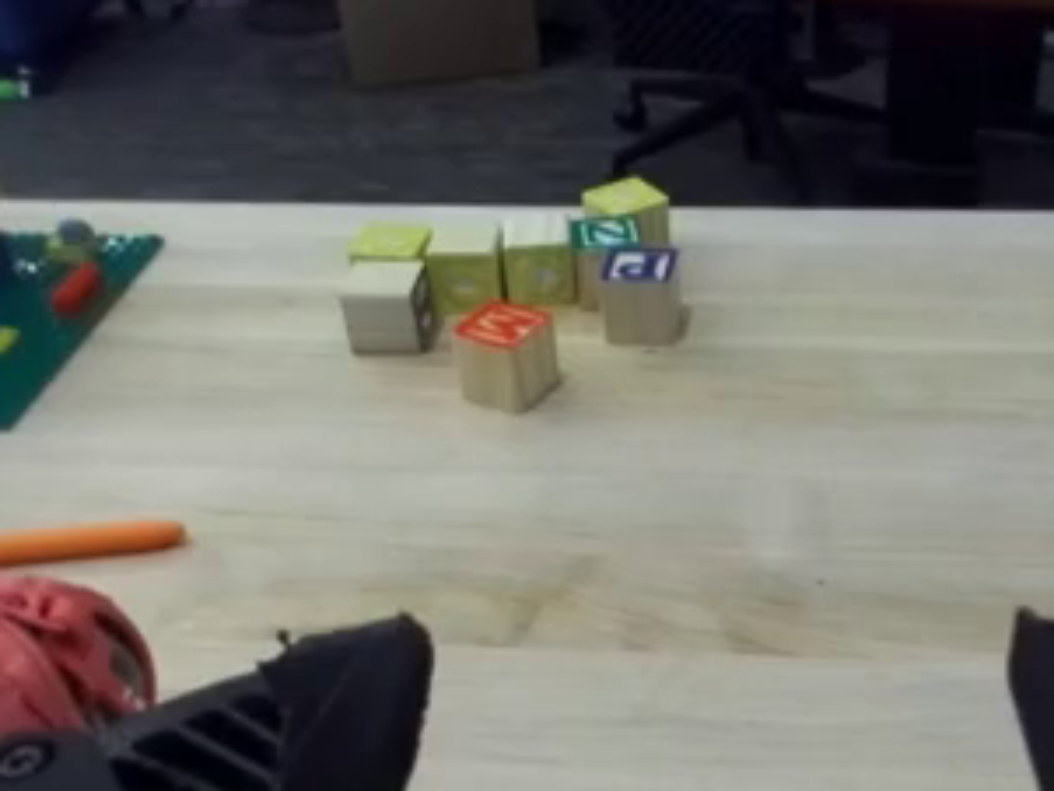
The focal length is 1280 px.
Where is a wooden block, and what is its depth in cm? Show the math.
Pixel: (505, 337)
Edges: (507, 306), (507, 411)
Size in the image = 411 - 306 = 105 px
Physical size ≈ 4.1 cm
Depth = focal length * physical size / size in the image = 1280 * 4.1 / 105 = 50.0 cm
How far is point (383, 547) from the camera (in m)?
0.446
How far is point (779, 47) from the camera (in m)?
2.467
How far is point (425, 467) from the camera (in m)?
0.482
